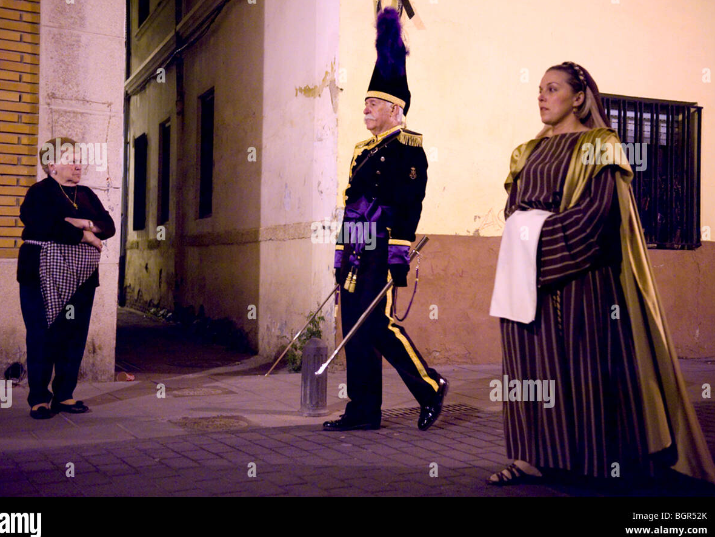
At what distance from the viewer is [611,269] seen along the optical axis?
12.9 ft

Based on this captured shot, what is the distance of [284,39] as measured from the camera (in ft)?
32.3

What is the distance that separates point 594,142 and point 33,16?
559 cm

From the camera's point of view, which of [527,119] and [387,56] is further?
[527,119]

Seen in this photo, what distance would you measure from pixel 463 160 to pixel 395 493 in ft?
18.9

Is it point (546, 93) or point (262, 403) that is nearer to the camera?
point (546, 93)

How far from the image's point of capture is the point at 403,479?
4.22 m

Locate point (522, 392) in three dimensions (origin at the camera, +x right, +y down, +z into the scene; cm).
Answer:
(82, 62, 406)

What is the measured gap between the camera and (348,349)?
5.56m

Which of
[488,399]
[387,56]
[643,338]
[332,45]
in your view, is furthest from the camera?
[332,45]

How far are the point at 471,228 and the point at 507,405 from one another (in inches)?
202

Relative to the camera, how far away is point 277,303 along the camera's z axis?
32.2 feet

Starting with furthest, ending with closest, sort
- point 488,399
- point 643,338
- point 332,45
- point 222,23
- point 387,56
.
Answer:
point 222,23 > point 332,45 > point 488,399 > point 387,56 > point 643,338

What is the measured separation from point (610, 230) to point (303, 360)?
9.74 feet

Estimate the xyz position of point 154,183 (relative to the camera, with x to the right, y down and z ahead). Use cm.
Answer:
(-396, -165, 1571)

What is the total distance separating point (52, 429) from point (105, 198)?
2.78 metres

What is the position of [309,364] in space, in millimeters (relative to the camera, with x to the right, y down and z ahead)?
(-365, 726, 6149)

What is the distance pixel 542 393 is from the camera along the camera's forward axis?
4.00 metres

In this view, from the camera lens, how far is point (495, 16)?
30.6 feet

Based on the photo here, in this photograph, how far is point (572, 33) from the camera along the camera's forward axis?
976 centimetres

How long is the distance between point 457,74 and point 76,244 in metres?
4.94

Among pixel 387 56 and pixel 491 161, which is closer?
pixel 387 56

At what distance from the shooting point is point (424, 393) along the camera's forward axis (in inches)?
218
